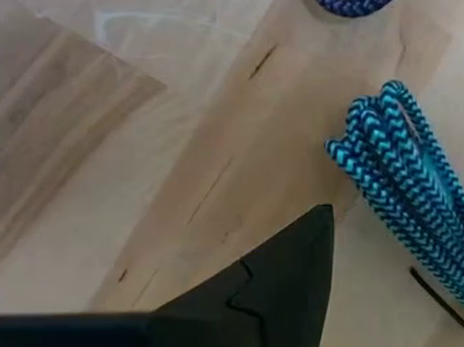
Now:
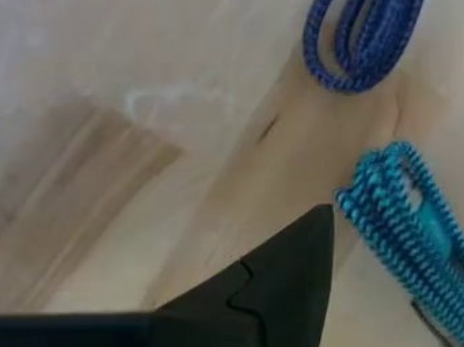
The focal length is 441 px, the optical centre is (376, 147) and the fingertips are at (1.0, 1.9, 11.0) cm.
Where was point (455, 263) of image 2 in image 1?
[457, 215]
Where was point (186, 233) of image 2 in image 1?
[167, 185]
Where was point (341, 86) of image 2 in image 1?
[344, 9]
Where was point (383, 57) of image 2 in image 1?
out of view
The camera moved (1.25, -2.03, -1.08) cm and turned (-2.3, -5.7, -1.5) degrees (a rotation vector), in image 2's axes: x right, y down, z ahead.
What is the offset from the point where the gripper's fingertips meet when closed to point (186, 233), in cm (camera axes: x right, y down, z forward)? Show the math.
In image 1: (167, 185)
Lens distortion: small
Without the rotation = (167, 185) rotated by (2.3, 5.7, 1.5) degrees = (218, 161)
Disparity in y = 161 - 233 = -72 px
Pixels from centre = 161 - 147 = 14 px
Depth = (focal length * move down - pixels from centre * move ahead) / disparity = (441 * (-2.03) - 14 * (-1.08)) / (-72) = (-895.23 - (-15.12)) / (-72) = -880.11 / (-72) = 12.2 cm
Right of the camera = (x - centre x) * depth / focal length = (186 - 376) * 12.2 / 441 = -5.3 cm
Down from the camera = (y - centre y) * depth / focal length = (233 - 147) * 12.2 / 441 = 2.4 cm
From the fingertips = (right, down, depth) - fingertips = (-5.3, 2.4, 12.2) - (1.0, 1.9, 11.0) = (-6.3, 0.5, 1.2) cm
Between the fingers? no
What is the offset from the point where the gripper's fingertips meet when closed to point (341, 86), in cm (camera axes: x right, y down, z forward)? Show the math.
In image 1: (344, 9)
Lens distortion: small
Without the rotation = (344, 9) rotated by (2.3, 5.7, 1.5) degrees = (392, -11)
Disparity in y = -11 - 86 = -97 px
Pixels from centre = -11 - 147 = -158 px
Depth = (focal length * move down - pixels from centre * move ahead) / disparity = (441 * (-2.03) - (-158) * (-1.08)) / (-97) = (-895.23 - 170.64) / (-97) = -1065.87 / (-97) = 11.0 cm
Right of the camera = (x - centre x) * depth / focal length = (341 - 376) * 11.0 / 441 = -0.9 cm
Down from the camera = (y - centre y) * depth / focal length = (86 - 147) * 11.0 / 441 = -1.5 cm
From the fingertips = (right, down, depth) - fingertips = (-0.9, -1.5, 11.0) - (1.0, 1.9, 11.0) = (-1.9, -3.4, 0.0) cm
Between the fingers? no
